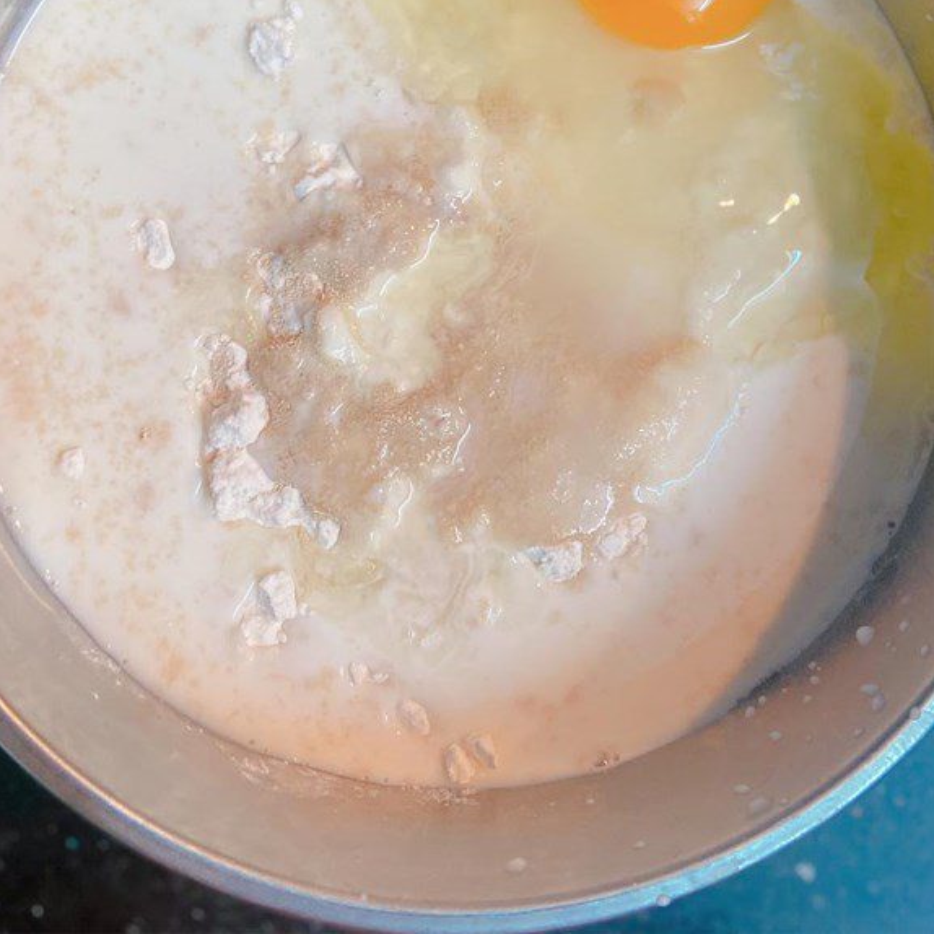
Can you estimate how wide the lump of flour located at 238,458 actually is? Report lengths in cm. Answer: 1.4
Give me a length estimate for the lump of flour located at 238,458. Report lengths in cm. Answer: 4.0
